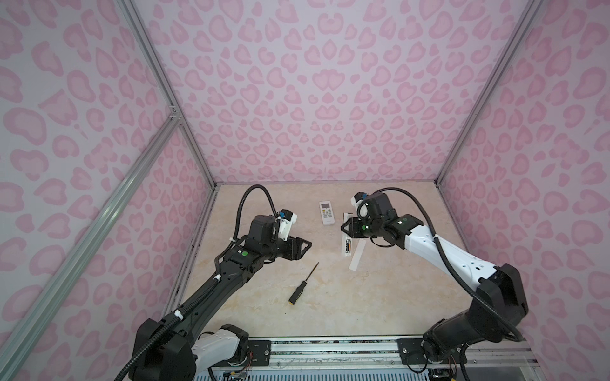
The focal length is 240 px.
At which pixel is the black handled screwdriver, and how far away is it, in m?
(298, 293), 0.853 m
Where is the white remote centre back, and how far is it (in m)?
(326, 210), 1.100 m
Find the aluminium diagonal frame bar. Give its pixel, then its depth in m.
(150, 151), 0.775 m
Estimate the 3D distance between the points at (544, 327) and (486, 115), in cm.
75.3
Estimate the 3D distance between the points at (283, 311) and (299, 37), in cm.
93.2
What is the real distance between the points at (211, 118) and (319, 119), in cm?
44.5
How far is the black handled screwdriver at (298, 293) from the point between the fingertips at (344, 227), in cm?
28.7
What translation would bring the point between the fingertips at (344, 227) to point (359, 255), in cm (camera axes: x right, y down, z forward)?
7.6, 12.5, 12.1
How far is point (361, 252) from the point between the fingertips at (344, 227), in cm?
19.1
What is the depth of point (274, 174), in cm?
122.1
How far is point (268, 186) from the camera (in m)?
1.230
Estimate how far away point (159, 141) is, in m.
0.813
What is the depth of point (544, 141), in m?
0.717
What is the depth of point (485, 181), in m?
0.960
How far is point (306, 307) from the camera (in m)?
0.841
